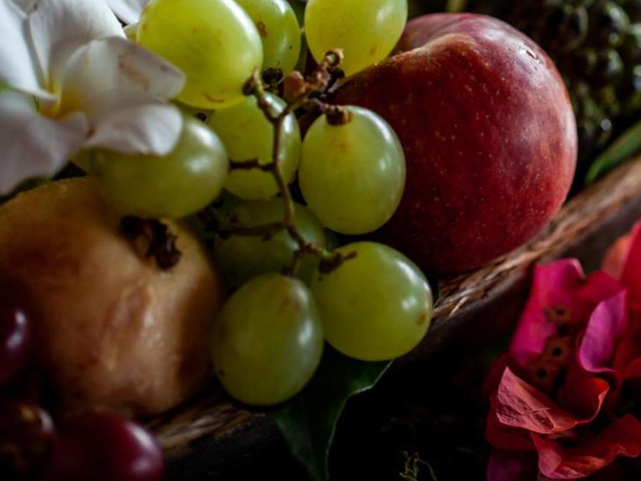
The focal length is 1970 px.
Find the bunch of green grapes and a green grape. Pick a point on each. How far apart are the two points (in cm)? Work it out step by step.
Bunch of green grapes: pixel (275, 169), depth: about 43.8 cm
Green grape: pixel (165, 175), depth: about 42.7 cm
Gap in the image plane: about 2.3 cm
Depth gap = 43.8 - 42.7 = 1.1 cm
Straight-line distance = sqrt(gap in the image plane^2 + depth gap^2) = sqrt(2.3^2 + 1.1^2) = 2.5 cm
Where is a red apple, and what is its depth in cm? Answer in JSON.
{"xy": [470, 137], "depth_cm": 48.1}
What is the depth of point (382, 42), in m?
0.490
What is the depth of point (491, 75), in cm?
48.6
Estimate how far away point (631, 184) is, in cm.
55.2
